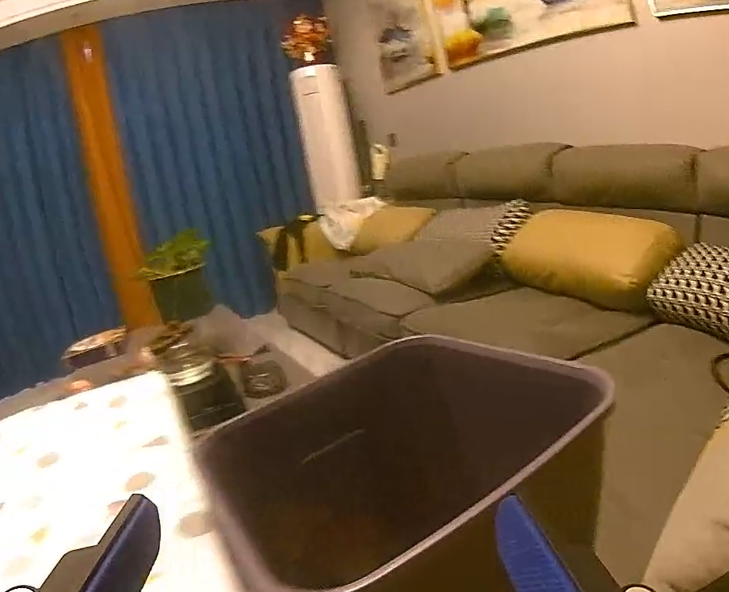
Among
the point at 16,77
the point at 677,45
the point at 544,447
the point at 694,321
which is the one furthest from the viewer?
the point at 16,77

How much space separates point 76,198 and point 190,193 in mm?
788

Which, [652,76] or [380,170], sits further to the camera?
[380,170]

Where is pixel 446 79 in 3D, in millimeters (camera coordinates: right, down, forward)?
(466, -1224, 2498)

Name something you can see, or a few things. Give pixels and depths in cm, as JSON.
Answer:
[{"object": "dark grey bin", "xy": [407, 460], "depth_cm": 42.5}, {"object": "grey sofa", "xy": [563, 320], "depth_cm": 134.2}]

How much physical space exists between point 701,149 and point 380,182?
7.005 ft

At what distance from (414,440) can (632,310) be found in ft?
3.790

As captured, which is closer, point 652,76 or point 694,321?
point 694,321

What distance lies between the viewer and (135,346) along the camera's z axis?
1653mm

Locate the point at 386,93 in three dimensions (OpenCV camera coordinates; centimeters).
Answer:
(16.6, -136.9, 304.3)

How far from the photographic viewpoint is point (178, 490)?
347 millimetres

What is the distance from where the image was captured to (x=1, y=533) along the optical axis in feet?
0.967

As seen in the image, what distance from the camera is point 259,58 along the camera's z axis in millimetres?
3215

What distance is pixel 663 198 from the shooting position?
4.560ft

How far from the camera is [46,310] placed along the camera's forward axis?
2.705m

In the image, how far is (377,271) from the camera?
2.078 metres

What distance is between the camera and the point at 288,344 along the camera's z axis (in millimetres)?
2703

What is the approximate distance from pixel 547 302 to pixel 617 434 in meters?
0.828
